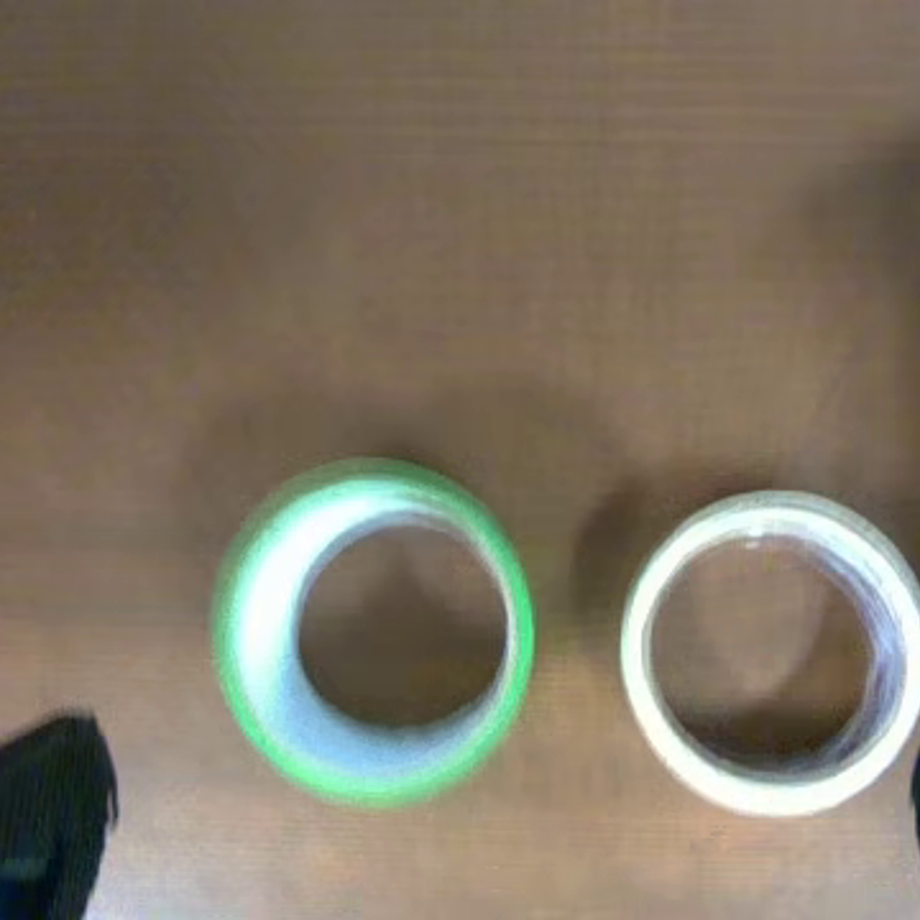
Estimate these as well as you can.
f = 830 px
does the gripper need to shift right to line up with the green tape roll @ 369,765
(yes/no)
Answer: no
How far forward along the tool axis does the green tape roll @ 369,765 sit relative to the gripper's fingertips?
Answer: Still 105 millimeters.
